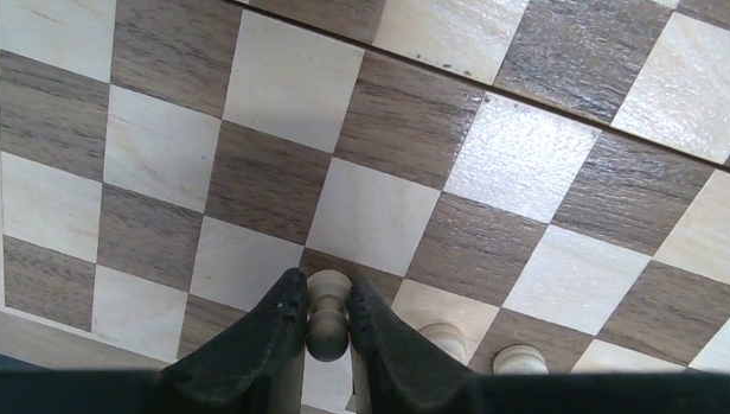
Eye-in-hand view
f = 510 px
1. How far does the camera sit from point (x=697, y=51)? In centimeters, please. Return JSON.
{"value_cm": 12.1}
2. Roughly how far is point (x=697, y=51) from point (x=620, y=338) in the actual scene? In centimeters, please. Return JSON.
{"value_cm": 8.3}
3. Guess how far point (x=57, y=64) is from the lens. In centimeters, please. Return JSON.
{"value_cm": 12.9}
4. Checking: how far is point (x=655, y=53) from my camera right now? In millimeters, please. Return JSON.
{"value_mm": 121}
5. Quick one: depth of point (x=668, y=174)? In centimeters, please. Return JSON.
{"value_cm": 13.3}
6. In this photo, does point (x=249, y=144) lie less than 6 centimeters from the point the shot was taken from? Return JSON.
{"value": false}
